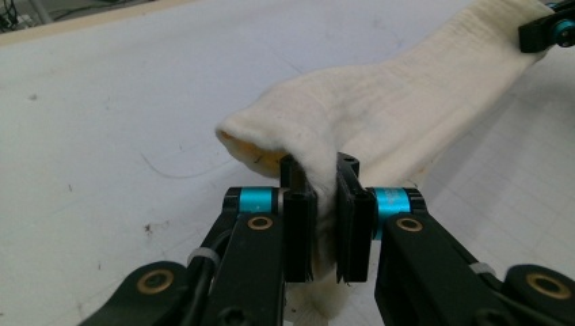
[request] In this photo, does the point at 35,112 lie less than 10 cm from the point the shot was taken from?
A. Yes B. No
[reply] B.
[request] Measured from the camera, is the point at 518,26 farther than the point at 57,25?
A. Yes B. No
[reply] B.
[request] What's the straight distance from the point at 296,67 over to the point at 518,26?
A. 4.7 cm B. 11.7 cm C. 18.3 cm D. 7.4 cm
[reply] C.
[request] distance from camera to the point at 305,152?
A. 1.0 cm B. 2.0 cm C. 8.9 cm D. 4.3 cm
[reply] C.
[request] Could you estimate how far the point at 296,67 is from the camera?
A. 57.9 cm B. 26.4 cm
[reply] B.
[request] The point at 23,15 — depth?
A. 84.1 cm B. 154.8 cm C. 45.6 cm D. 285.2 cm
[reply] B.
